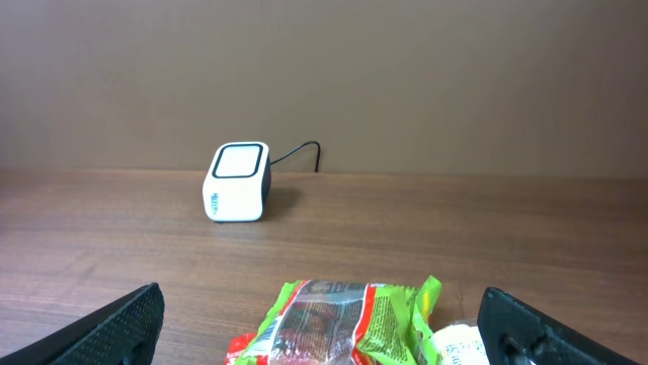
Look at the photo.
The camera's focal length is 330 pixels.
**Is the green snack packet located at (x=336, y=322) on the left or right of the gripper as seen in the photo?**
right

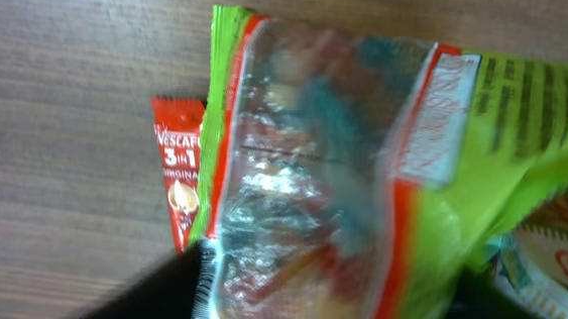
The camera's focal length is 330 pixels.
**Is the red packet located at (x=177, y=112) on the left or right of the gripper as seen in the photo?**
left

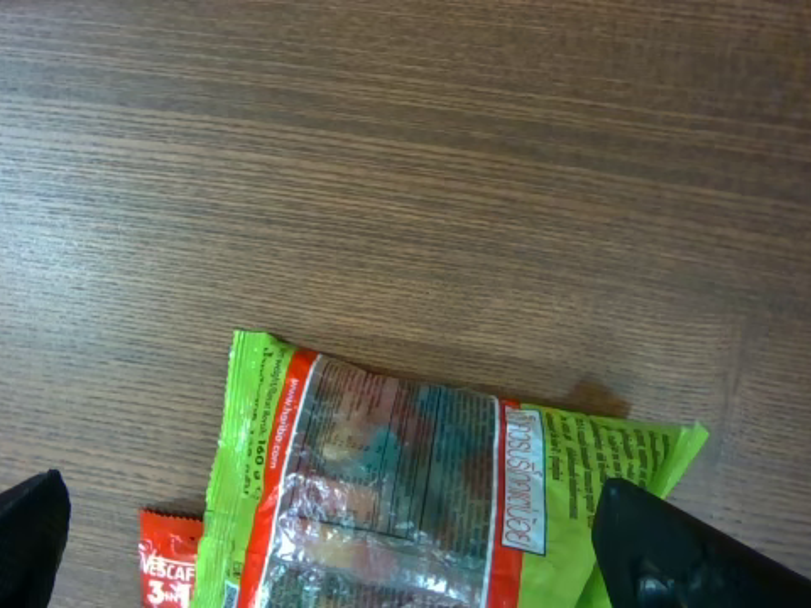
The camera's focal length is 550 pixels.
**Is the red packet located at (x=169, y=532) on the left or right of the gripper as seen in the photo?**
left

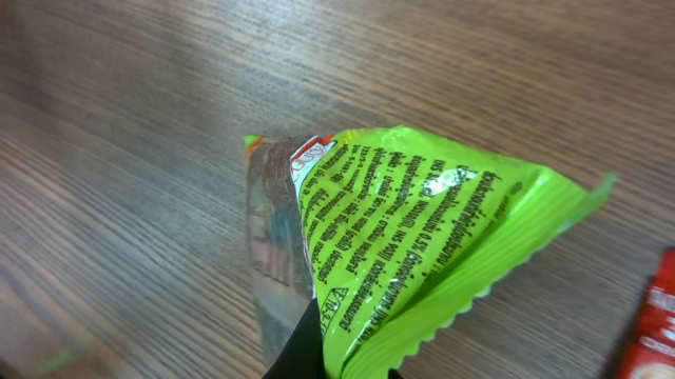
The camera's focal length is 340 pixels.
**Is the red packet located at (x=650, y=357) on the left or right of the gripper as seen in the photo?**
right

